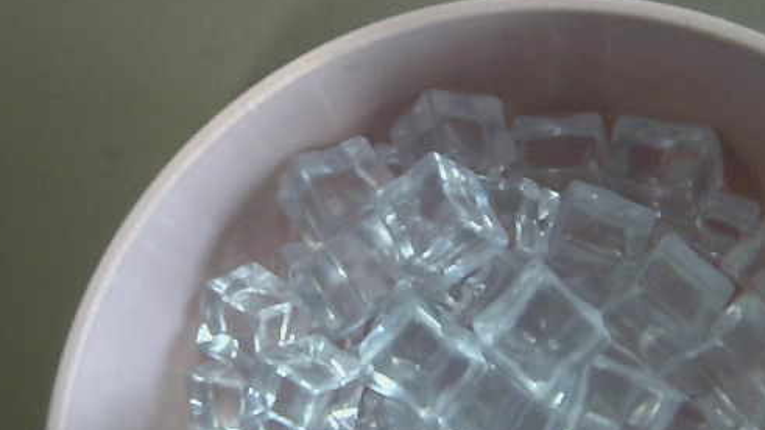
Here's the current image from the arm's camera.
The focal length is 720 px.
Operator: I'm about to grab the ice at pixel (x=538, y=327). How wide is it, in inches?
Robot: My estimate is 1.0 inches.
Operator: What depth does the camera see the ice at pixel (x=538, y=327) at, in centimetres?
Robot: Roughly 17.7 centimetres.
